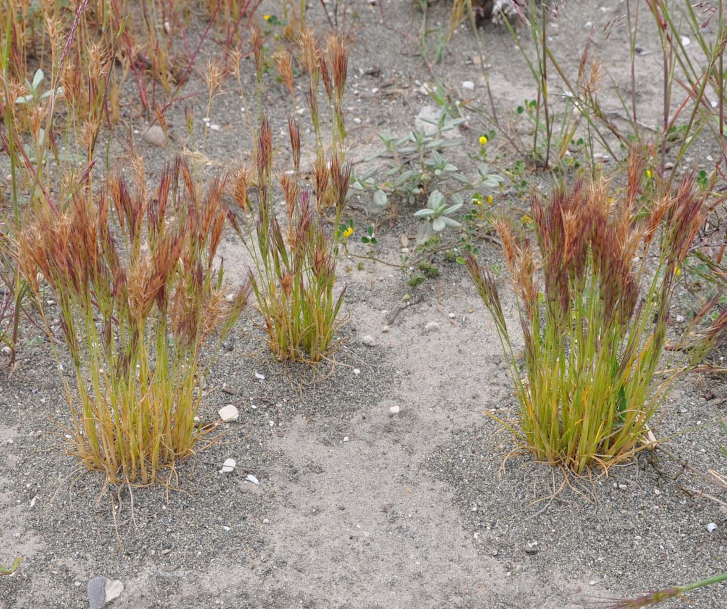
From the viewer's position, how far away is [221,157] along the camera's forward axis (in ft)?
12.5

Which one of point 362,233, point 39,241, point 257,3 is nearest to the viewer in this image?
point 39,241

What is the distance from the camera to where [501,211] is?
3.21 metres

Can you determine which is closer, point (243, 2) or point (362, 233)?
point (362, 233)

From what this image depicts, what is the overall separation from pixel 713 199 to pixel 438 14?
2.15 m

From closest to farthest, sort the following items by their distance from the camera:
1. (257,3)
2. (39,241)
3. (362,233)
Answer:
1. (39,241)
2. (362,233)
3. (257,3)

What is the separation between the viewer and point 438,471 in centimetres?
243

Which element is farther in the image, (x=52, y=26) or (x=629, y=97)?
(x=629, y=97)

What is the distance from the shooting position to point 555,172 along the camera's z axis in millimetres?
3696

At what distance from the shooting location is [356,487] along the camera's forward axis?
2.38 meters

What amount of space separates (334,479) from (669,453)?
935 mm

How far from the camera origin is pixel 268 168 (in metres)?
2.40

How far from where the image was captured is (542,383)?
2.22 meters

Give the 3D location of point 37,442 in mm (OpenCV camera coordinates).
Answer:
(-914, 386, 2437)

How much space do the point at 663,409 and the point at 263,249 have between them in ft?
4.18

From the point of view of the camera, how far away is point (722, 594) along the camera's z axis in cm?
207

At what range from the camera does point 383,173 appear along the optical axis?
365cm

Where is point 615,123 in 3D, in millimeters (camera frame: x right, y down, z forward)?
(1200, -859, 4120)

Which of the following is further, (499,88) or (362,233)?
(499,88)

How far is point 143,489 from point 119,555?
0.65 feet

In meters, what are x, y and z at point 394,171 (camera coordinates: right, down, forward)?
(0.12, -0.51, 3.32)

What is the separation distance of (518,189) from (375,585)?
197 cm

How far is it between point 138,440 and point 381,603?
0.73 metres
